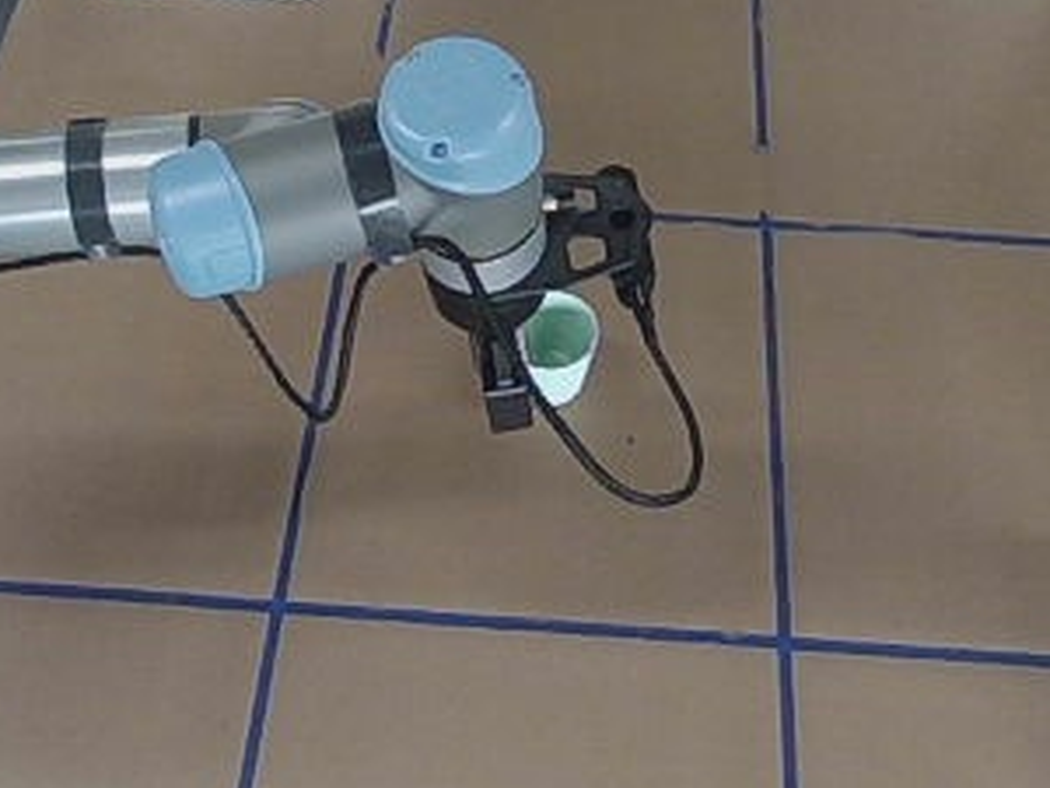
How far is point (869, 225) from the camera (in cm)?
123.9
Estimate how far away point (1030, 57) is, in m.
1.363
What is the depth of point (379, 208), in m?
0.625
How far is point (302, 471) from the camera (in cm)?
109.1
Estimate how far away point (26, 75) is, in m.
1.346
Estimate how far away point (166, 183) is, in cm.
62.2
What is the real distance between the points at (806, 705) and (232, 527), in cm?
47.5
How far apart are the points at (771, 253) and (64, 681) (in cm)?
70.9
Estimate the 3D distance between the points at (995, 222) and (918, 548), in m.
0.353
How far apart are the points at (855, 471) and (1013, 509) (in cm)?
13.0
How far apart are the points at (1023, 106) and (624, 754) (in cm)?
77.2
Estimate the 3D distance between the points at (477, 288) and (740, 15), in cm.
77.3
